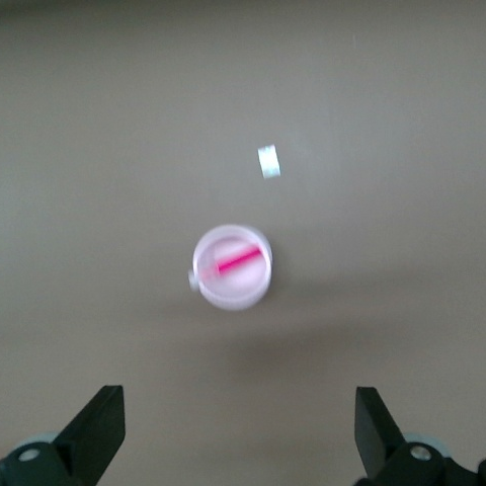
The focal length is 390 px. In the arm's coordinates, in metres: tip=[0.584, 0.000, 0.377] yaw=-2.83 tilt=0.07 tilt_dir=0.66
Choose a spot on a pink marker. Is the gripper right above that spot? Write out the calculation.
Pink marker: pixel (235, 262)
Spot straight below the gripper: (278, 261)
Gap right in the image ~ -0.056 m
Gap up in the image ~ 0.002 m
Image right, in the arm's axes = (cos(yaw), sin(yaw)) = (cos(-2.83), sin(-2.83)) = (-0.952, -0.307)
Image up, in the arm's axes = (-sin(yaw), cos(yaw)) = (0.307, -0.952)
Move = gap right * image right + gap up * image up = -0.056 * (-0.952, -0.307) + 0.002 * (0.307, -0.952) = (0.054, 0.015) m
New position = tip + move = (0.584, 0.000) + (0.054, 0.015) = (0.638, 0.015) m
Distance to move = sqrt(0.054**2 + 0.015**2) = 0.056 m
Lined up (within 0.02 m)? 0.056 >= 0.02, so no
